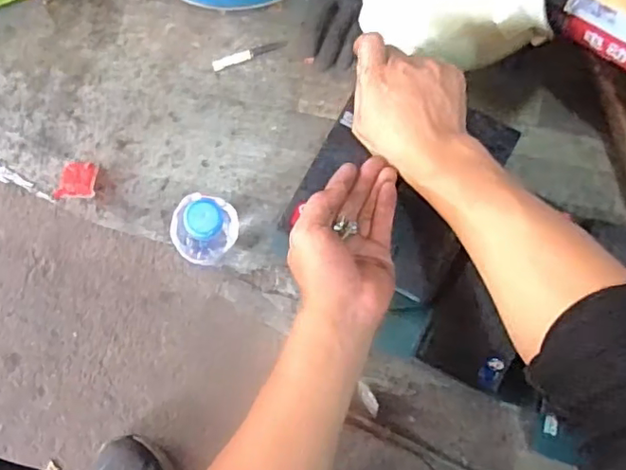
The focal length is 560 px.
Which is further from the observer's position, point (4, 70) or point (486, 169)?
point (4, 70)

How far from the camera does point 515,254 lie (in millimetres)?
406

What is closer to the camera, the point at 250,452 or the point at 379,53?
the point at 250,452

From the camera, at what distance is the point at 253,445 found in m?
0.376

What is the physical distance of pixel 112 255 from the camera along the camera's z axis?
64.0cm

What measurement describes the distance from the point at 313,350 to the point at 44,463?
40.9cm

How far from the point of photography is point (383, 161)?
1.600 ft

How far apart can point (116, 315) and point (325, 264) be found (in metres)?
0.328

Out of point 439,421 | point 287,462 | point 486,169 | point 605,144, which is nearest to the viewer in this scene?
point 287,462

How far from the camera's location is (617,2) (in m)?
0.411

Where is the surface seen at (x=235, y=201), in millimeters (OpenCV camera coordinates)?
(-100, -39, 679)

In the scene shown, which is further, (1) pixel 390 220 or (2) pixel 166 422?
(2) pixel 166 422

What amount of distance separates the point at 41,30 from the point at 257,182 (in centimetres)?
33.2

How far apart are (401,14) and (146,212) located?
13.84 inches

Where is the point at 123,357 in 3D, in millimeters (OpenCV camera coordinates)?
(-229, 148, 631)

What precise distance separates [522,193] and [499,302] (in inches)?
3.13

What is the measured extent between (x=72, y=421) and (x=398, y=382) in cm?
38.5

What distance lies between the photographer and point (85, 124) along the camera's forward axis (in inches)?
25.98

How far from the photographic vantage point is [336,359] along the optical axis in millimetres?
408

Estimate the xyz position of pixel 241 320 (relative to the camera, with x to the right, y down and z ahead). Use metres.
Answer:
(-0.090, 0.104, 0.656)

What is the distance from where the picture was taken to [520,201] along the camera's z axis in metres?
0.427

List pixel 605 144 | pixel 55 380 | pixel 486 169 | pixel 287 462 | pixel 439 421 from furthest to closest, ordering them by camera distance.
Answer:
pixel 605 144, pixel 439 421, pixel 55 380, pixel 486 169, pixel 287 462

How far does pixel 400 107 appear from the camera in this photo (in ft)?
1.560
